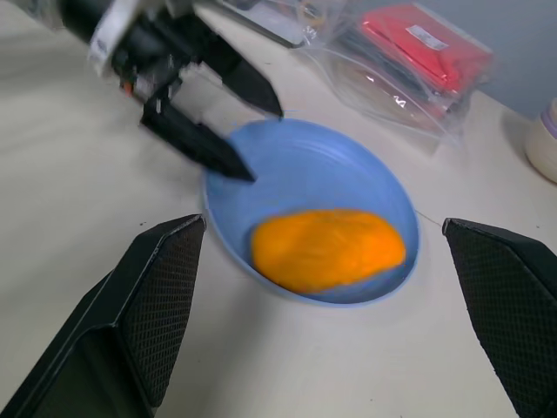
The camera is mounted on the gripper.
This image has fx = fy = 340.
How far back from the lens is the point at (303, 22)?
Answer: 48.6 centimeters.
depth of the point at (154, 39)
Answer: 19.5 centimeters.
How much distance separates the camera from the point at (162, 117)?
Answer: 20.9 centimeters.
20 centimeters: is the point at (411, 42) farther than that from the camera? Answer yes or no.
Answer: Yes.
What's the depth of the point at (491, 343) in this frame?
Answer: 8.0 centimeters.
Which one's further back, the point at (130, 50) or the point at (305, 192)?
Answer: The point at (305, 192).
